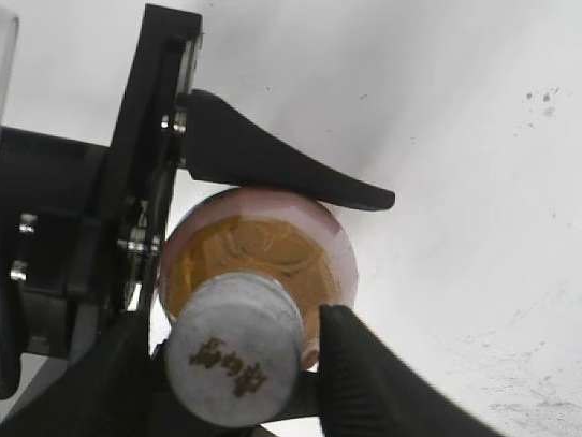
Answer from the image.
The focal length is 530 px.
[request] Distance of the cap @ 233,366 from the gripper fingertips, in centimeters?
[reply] roughly 1.6 centimeters
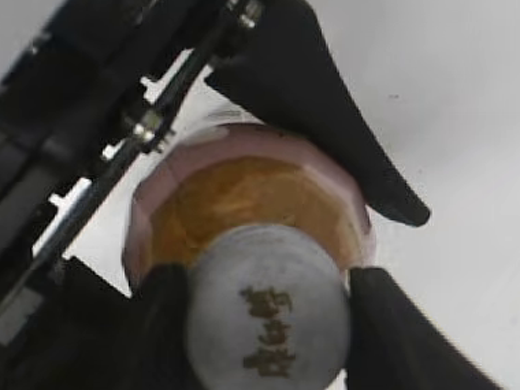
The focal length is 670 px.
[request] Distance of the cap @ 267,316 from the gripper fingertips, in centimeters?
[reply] roughly 1.5 centimeters
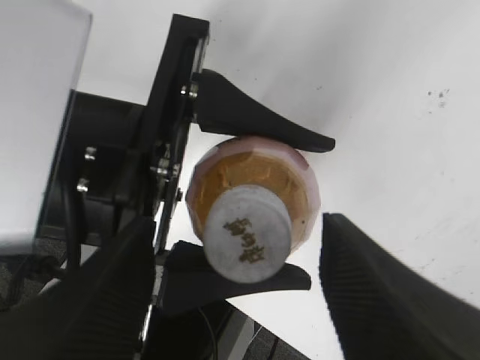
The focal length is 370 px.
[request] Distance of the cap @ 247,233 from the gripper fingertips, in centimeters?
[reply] roughly 1.1 centimeters
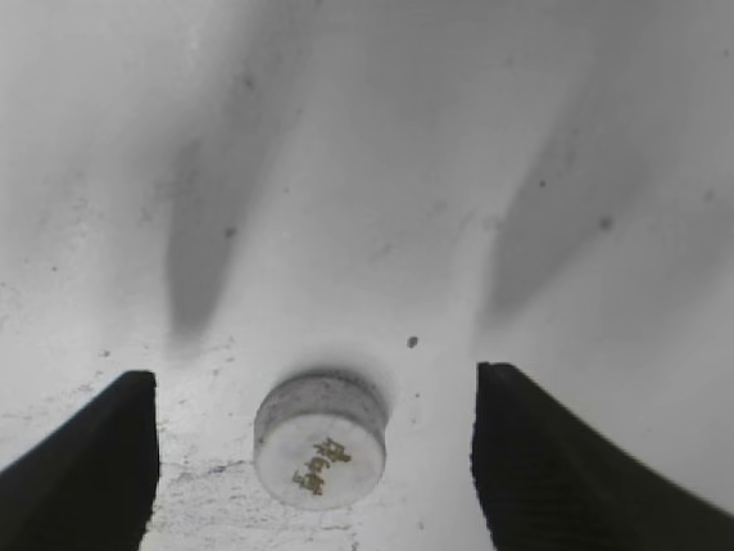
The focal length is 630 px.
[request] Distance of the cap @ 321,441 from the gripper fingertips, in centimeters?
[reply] roughly 1.3 centimeters
